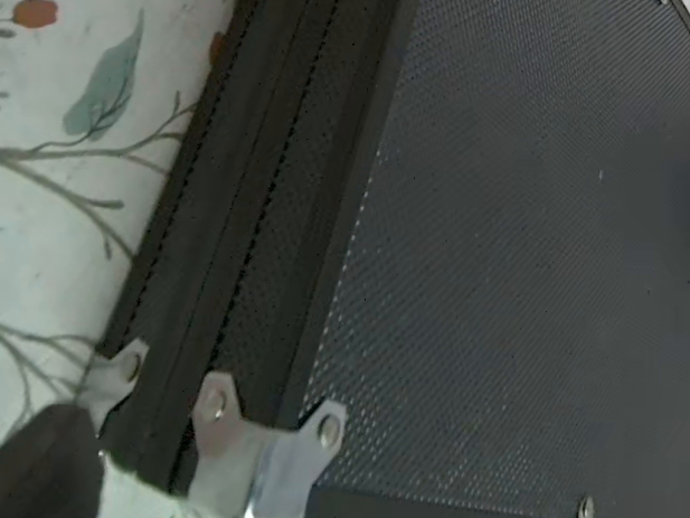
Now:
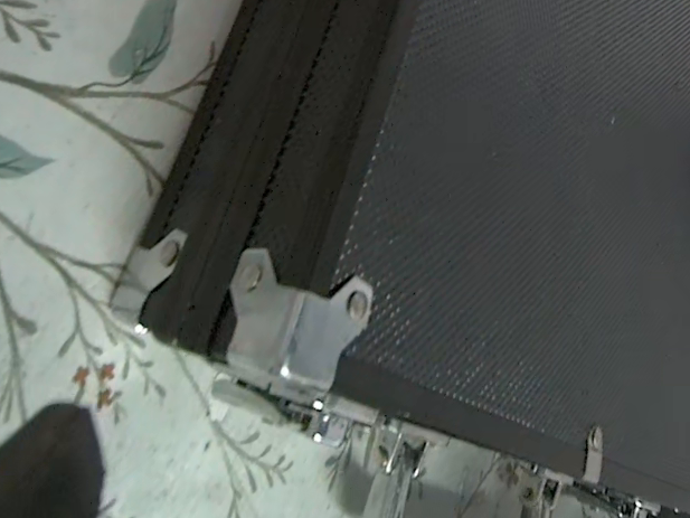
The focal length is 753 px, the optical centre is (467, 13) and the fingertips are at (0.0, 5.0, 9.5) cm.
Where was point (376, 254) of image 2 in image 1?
[349, 368]
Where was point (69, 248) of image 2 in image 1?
[19, 322]
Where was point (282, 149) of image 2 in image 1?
[248, 253]
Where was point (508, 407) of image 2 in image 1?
[493, 499]
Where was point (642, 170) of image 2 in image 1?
[632, 209]
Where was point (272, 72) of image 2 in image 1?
[242, 151]
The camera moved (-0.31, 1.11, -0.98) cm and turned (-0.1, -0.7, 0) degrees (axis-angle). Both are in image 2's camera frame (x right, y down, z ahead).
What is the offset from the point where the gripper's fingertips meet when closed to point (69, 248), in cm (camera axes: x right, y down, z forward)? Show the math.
In image 1: (19, 322)
Lens distortion: small
Without the rotation = (19, 322) rotated by (0.1, 0.7, 0) degrees = (32, 318)
Parallax in y = 318 - 248 = 70 px
Pixels from centre = 318 - 13 = 305 px
Depth = (focal length * move down - pixels from centre * move ahead) / parallax = (753 * 1.11 - 305 * (-0.98)) / 70 = (835.83 - (-298.9)) / 70 = 1134.73 / 70 = 16.2 cm
Right of the camera ≈ -8.5 cm
Down from the camera ≈ 4.8 cm
From the fingertips = (right, down, depth) - fingertips = (-8.5, 4.8, 16.2) - (0.0, 5.0, 9.5) = (-8.5, -0.2, 6.7) cm
Between the fingers? no
